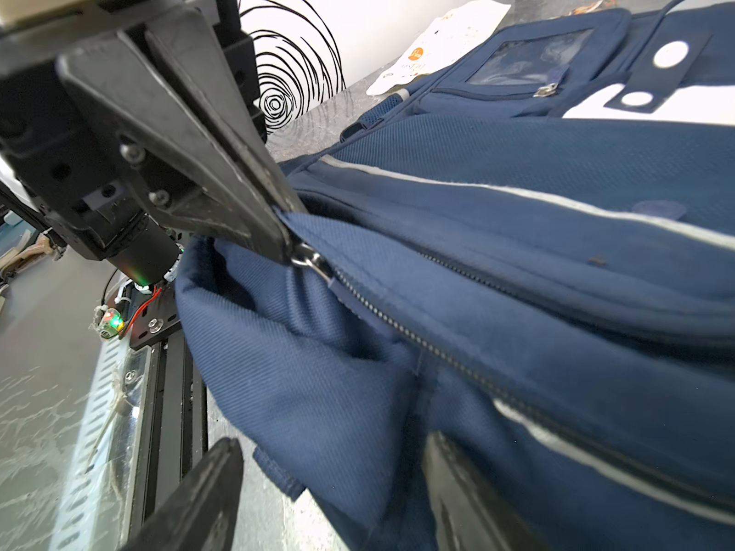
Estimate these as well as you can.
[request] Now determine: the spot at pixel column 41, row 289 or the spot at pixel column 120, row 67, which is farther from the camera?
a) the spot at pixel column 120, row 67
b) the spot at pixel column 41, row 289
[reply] b) the spot at pixel column 41, row 289
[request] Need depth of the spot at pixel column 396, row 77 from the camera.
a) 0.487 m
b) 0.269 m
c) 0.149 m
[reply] a) 0.487 m
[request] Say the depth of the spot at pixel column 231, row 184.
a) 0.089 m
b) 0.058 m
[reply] a) 0.089 m
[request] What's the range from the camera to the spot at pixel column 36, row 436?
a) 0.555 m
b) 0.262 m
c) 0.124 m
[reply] b) 0.262 m
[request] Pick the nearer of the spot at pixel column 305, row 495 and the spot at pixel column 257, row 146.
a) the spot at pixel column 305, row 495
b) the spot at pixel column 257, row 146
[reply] b) the spot at pixel column 257, row 146
